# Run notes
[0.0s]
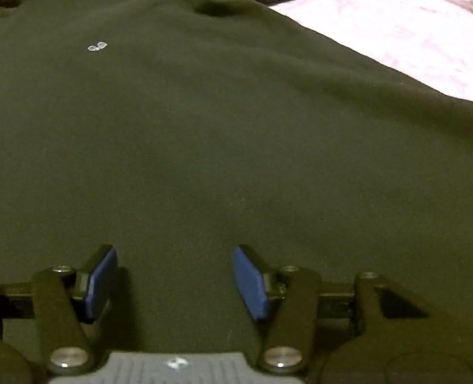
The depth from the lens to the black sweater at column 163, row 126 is 222 mm.
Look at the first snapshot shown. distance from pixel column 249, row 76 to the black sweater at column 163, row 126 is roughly 75 mm
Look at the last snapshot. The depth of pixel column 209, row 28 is 299 mm.
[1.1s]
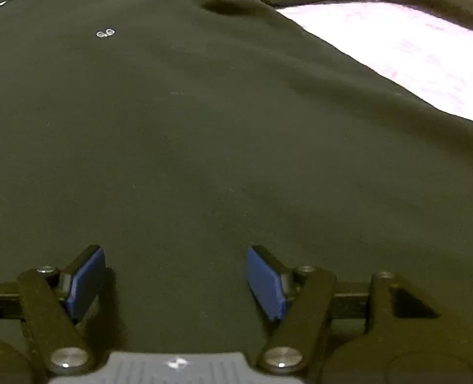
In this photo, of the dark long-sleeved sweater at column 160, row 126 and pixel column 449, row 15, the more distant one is pixel column 449, row 15.
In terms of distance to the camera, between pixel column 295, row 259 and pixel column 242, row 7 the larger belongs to pixel column 242, row 7.
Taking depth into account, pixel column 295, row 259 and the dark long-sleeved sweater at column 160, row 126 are 117 mm apart.
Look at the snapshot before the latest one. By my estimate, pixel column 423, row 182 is 189 mm from the camera.
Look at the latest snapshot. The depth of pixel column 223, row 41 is 288 mm.
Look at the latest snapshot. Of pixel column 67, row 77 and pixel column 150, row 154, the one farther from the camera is pixel column 67, row 77.
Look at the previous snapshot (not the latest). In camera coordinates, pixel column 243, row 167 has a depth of 201 mm.
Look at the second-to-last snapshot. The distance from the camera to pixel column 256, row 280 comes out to 113 mm.
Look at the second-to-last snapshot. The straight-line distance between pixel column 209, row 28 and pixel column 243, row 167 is 165 mm.
